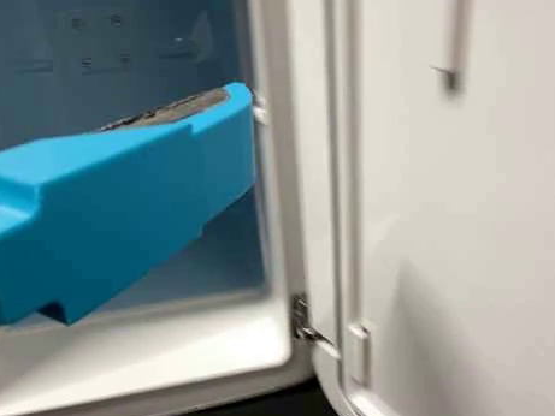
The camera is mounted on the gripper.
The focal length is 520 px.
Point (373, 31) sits 21 cm from the camera.
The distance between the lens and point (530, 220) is 18 cm.
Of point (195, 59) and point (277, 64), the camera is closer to point (277, 64).
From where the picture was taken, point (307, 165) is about 27 cm away.
